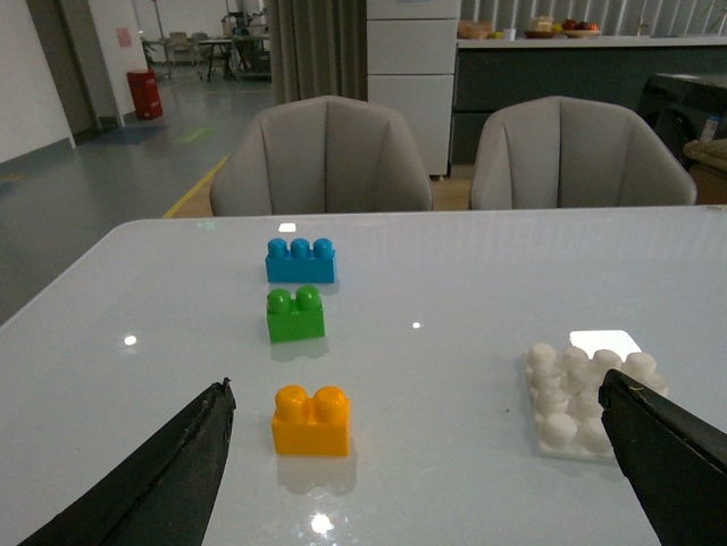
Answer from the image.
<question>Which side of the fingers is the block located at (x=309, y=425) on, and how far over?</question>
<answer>52 millimeters to the left</answer>
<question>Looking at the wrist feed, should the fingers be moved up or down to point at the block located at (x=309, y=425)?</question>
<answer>down</answer>
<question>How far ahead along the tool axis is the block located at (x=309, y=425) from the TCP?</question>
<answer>183 millimeters</answer>
